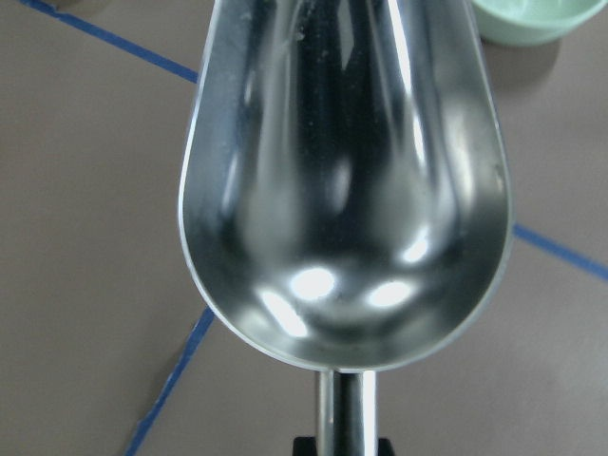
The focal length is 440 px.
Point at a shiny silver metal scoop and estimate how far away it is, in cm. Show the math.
Location: (345, 201)
Edges: (180, 228), (509, 228)
Size in the image = 509 − 180 = 329 px
Real size ≈ 10.4 cm
Distance = focal length × real size / size in the image = 440 × 10.4 / 329 = 13.9 cm
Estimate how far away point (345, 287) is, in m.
0.140
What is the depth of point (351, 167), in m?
0.146
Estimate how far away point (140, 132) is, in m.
0.370
